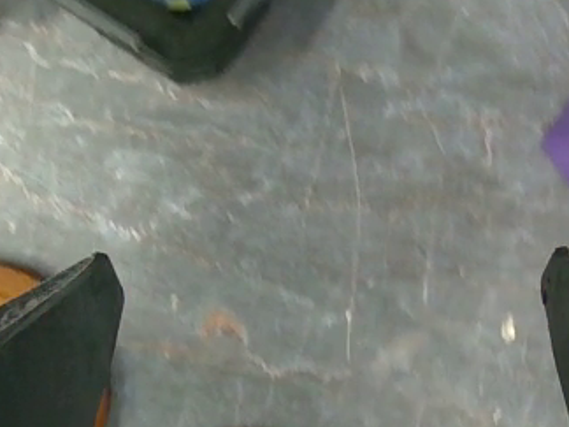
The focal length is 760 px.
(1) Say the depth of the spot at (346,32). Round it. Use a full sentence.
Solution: The distance from the camera to the spot at (346,32) is 13 in.
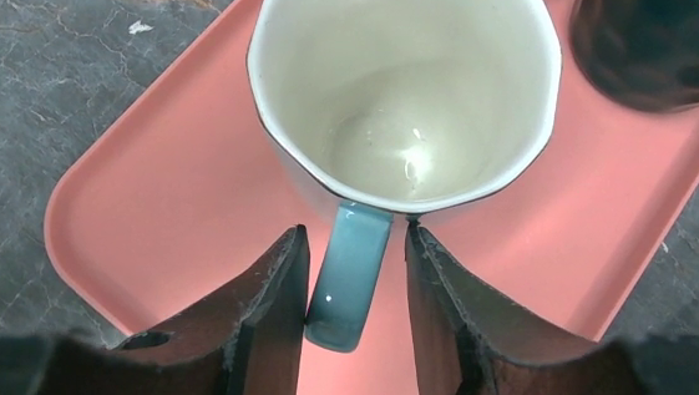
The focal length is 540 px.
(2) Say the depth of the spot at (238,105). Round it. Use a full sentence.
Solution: The distance from the camera to the spot at (238,105) is 10 in.
